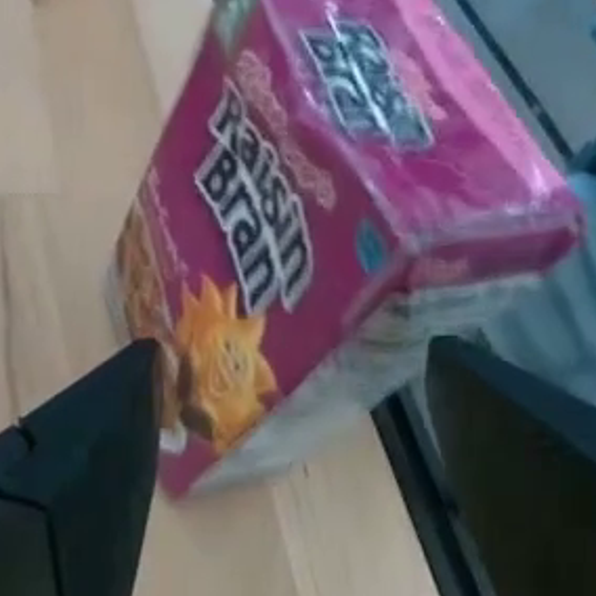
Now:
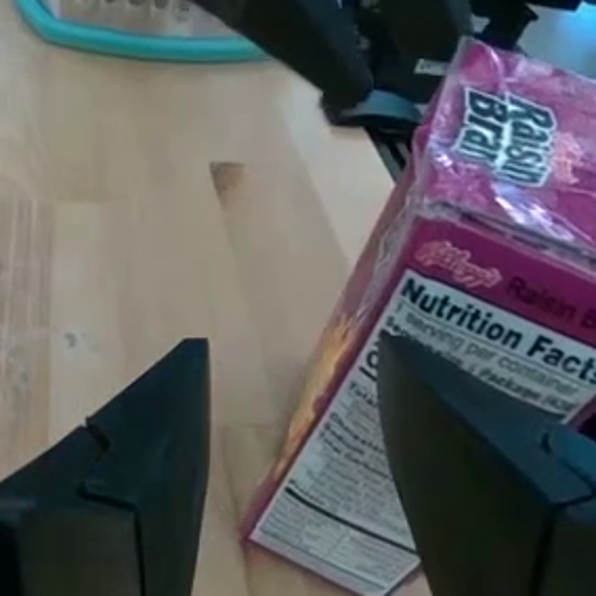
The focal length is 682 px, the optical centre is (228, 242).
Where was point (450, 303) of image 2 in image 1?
moved
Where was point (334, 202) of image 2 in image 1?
[151, 20]
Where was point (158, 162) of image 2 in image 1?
out of view
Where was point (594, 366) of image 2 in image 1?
moved
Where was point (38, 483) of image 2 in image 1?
on the gripper
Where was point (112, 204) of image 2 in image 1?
out of view
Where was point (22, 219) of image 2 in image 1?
out of view
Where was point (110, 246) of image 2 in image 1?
out of view
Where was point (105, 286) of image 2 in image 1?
out of view
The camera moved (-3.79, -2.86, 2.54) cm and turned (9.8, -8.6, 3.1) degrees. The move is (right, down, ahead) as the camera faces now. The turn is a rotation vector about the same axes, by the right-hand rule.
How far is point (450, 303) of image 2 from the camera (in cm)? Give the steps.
Same point in image 1: it moved, so can't triangulate
Depth by eye ≈ 10.8 cm
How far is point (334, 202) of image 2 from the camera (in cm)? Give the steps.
Same point in image 1: (151, 20)
Lens distortion: small
Without the rotation = (151, 20) rotated by (-9.8, 8.6, -3.1) degrees = (247, 146)
Parallax in x = 247 − 334 = -87 px
Pixels from centre = 247 − 228 = 19 px
Depth = (focal length × move right − pixels from centre × move ahead) / parallax = (682 × (-3.79) − 19 × 2.54) / (-87) = (-2584.78 − 48.26) / (-87) = -2633.04 / (-87) = 30.3 cm
